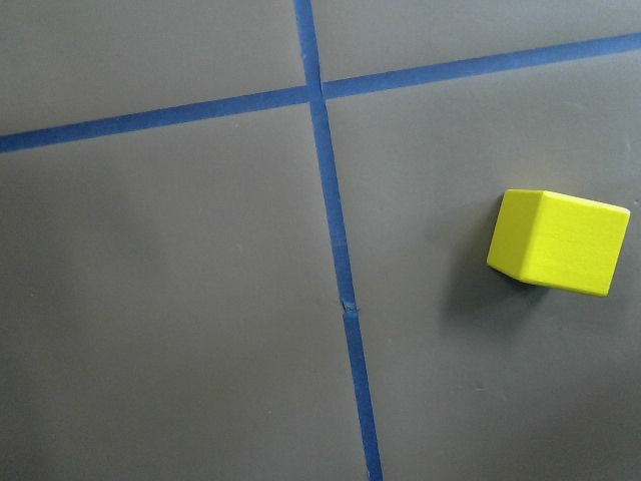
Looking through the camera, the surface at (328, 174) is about 28 cm away.
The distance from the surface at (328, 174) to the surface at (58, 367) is 21 cm.
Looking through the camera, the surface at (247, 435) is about 31 cm away.
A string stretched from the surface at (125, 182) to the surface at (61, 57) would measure 8 cm.
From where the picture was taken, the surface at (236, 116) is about 28 cm away.
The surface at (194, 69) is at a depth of 27 cm.
